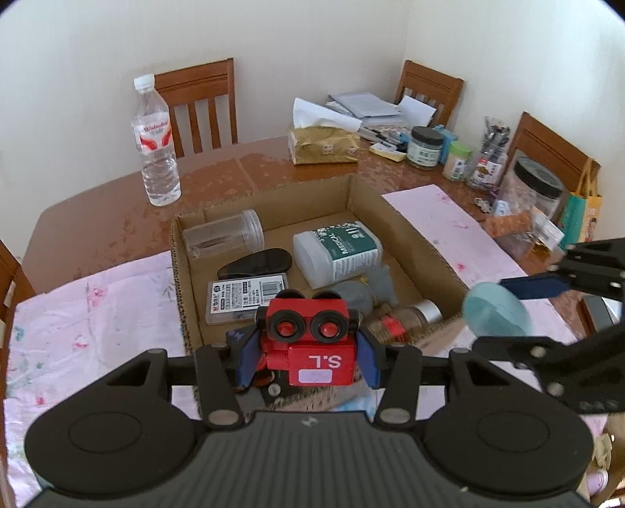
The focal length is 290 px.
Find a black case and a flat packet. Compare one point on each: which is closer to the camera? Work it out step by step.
Black case: at (256, 263), depth: about 32.4 cm
Flat packet: at (245, 296), depth: about 28.6 cm
Depths: 28.6 < 32.4
Closer to the camera: flat packet
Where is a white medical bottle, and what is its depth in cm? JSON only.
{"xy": [337, 250], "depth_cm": 29.2}
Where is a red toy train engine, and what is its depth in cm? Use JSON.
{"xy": [308, 344], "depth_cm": 13.0}
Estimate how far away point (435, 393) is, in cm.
24.8
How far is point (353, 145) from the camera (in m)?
0.522
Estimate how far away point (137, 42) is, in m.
0.695
